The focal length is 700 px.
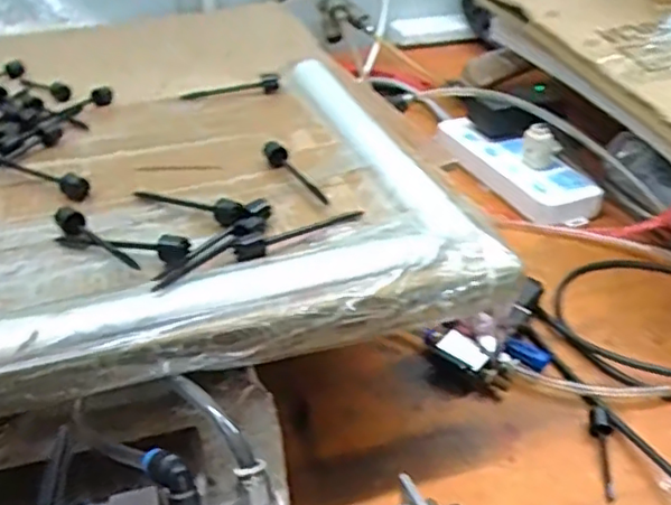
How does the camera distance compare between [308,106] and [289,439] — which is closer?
[289,439]

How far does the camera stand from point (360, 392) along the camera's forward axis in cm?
49.0

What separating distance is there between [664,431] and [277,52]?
1.562 ft

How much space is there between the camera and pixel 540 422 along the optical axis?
46.7 centimetres

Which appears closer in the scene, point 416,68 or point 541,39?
point 541,39

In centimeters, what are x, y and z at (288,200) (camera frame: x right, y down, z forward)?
(-3.0, -3.3, 45.0)

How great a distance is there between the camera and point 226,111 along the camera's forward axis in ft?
1.887

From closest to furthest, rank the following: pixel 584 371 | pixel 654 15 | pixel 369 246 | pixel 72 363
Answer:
pixel 72 363 → pixel 369 246 → pixel 584 371 → pixel 654 15

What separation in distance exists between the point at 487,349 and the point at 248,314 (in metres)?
0.216

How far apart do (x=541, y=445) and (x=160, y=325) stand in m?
0.261

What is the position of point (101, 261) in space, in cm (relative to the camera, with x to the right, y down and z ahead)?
(-13.5, 0.5, 40.4)

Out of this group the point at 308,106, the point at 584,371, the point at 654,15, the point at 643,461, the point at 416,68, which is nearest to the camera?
the point at 643,461

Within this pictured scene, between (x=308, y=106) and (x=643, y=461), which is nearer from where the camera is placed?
(x=643, y=461)

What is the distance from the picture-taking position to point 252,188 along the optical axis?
1.514 ft

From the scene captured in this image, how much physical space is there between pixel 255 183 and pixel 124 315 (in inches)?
6.11

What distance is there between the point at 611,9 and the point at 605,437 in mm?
476

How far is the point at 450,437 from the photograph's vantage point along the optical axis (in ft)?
1.521

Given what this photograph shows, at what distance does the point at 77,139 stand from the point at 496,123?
1.432 feet

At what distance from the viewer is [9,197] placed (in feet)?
1.506

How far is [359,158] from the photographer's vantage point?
49.0 centimetres

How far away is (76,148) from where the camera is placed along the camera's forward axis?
52.8 centimetres

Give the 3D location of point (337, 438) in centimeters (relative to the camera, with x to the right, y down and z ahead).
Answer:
(0.1, 12.2, 45.9)

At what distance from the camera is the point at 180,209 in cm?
43.7
